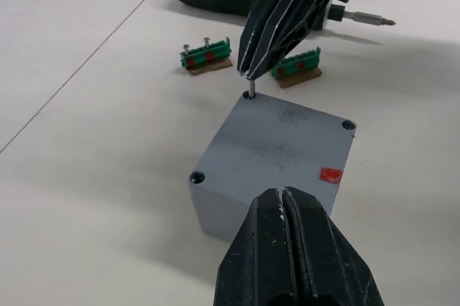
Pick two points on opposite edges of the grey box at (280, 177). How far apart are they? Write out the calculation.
Actual size ≈ 7.2 cm
Opposite edges: (203, 154), (335, 194)
Apparent size = √((335 - 203)² + (194 - 154)²) = 138 px
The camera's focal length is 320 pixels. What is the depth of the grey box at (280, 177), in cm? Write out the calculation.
Distance from the camera = focal length · actual size / apparent size = 320 · 7.2 / 138 = 16.7 cm
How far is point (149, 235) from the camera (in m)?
0.202
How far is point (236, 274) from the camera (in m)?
0.063
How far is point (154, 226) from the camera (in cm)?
20.6
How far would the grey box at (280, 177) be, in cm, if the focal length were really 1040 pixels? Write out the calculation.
Distance from the camera = focal length · actual size / apparent size = 1040 · 7.2 / 138 = 54.3 cm
